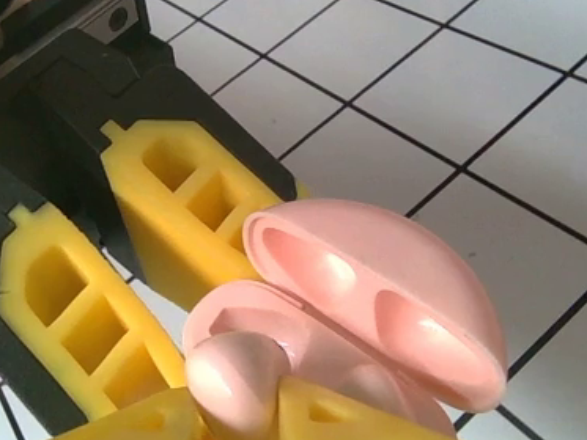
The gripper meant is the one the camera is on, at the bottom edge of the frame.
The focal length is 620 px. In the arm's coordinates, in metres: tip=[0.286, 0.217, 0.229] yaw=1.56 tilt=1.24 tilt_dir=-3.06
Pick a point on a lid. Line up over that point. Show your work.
Lid: at (373, 271)
Where the gripper would land: (235, 419)
Offset right in the image: about 0.025 m
Offset up in the image: about 0.016 m
Image right, in the arm's axes = (cos(yaw), sin(yaw)) = (cos(1.56), sin(1.56)) = (0.011, 1.000)
Image up, in the arm's axes = (-sin(yaw), cos(yaw)) = (-1.000, 0.011)
Move = offset right * image right + offset up * image up = 0.025 * (0.011, 1.000) + 0.016 * (-1.000, 0.011) = (-0.016, 0.025) m
Goal = tip + move = (0.286, 0.217) + (-0.016, 0.025) = (0.270, 0.242) m
Distance to move = sqrt((-0.016)^2 + 0.025^2) = 0.030 m
Lined up to begin with (within 0.02 m)? 0.030 >= 0.02, so no
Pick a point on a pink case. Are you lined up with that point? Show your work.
Pink case: at (370, 310)
Where the gripper would land: (235, 419)
Offset right in the image: about 0.023 m
Offset up in the image: about 0.014 m
Image right, in the arm's axes = (cos(yaw), sin(yaw)) = (cos(1.56), sin(1.56)) = (0.011, 1.000)
Image up, in the arm's axes = (-sin(yaw), cos(yaw)) = (-1.000, 0.011)
Move = offset right * image right + offset up * image up = 0.023 * (0.011, 1.000) + 0.014 * (-1.000, 0.011) = (-0.014, 0.023) m
Goal = tip + move = (0.286, 0.217) + (-0.014, 0.023) = (0.272, 0.240) m
Distance to move = sqrt((-0.014)^2 + 0.023^2) = 0.027 m
Lined up (within 0.02 m)? 0.027 >= 0.02, so no
